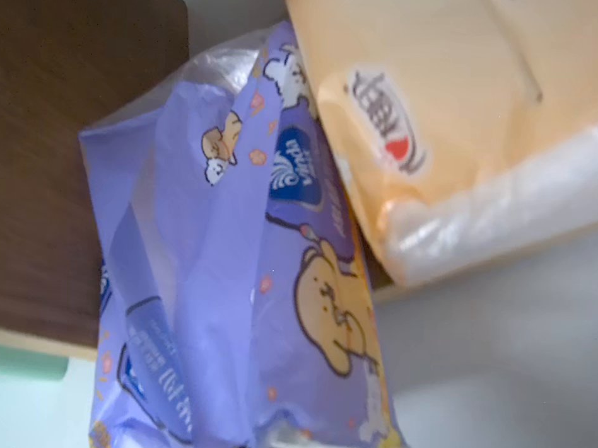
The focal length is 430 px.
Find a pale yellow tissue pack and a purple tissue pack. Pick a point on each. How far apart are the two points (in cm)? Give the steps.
Pale yellow tissue pack: at (570, 41), depth ≈ 8.4 cm
Purple tissue pack: at (258, 333), depth ≈ 9.5 cm
Difference across the image ≈ 8.3 cm
Depth difference = 9.5 - 8.4 = 1.1 cm
Total distance = √(difference across the image² + depth difference²) = √(8.3² + 1.1²) = 8.4 cm
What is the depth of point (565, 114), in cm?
8.3
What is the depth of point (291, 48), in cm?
12.8
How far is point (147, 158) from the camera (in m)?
0.14
